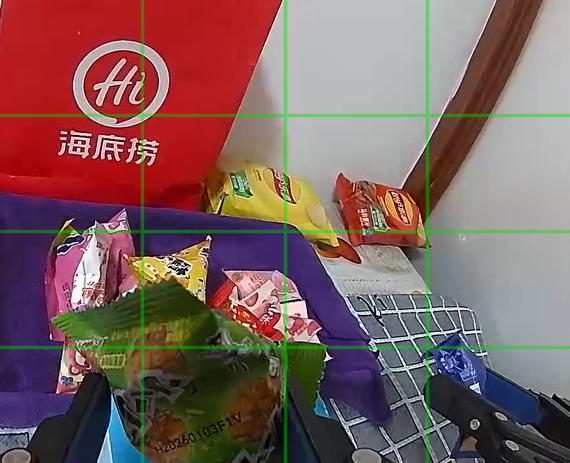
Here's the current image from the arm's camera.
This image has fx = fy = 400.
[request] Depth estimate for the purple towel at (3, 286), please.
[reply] 242 mm
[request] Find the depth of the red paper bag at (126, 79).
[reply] 307 mm
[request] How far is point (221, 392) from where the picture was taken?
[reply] 94 mm
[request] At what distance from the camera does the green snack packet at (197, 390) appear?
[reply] 93 mm
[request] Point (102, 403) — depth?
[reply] 91 mm
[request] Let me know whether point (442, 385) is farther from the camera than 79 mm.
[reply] yes
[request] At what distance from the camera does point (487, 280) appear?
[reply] 642 mm
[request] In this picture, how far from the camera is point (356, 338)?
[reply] 370 mm
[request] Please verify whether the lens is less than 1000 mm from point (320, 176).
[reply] yes
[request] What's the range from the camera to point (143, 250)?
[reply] 374 mm
